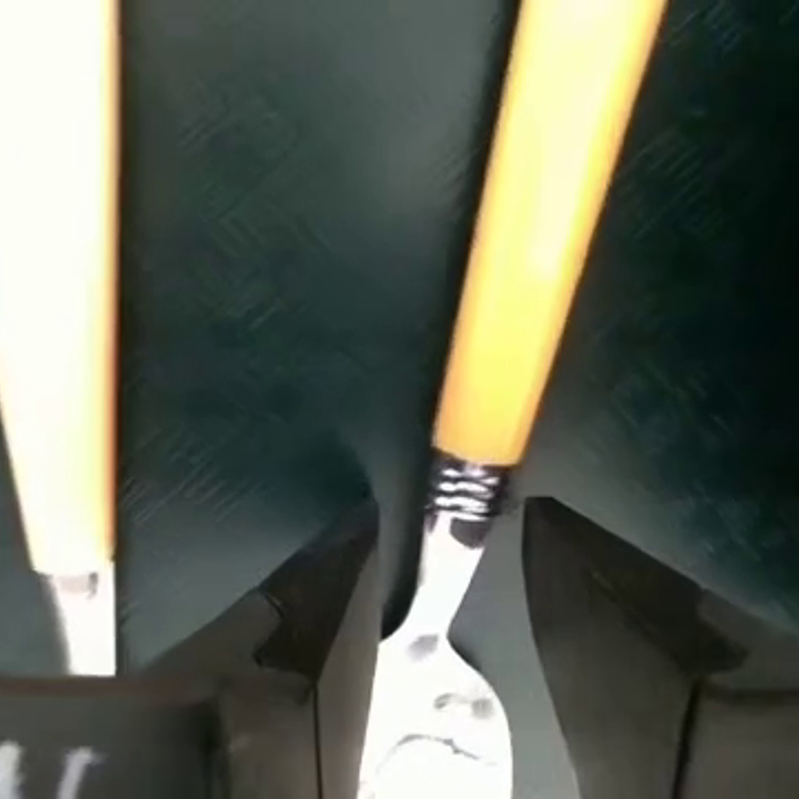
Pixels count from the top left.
- lateral correction for the spoon @ (520, 245): right 0.7cm
- left-right and up-down from the tool axis to the fork @ (29, 265): left 5.0cm and up 4.2cm
- distance from camera to the spoon @ (520, 245): 8.6cm
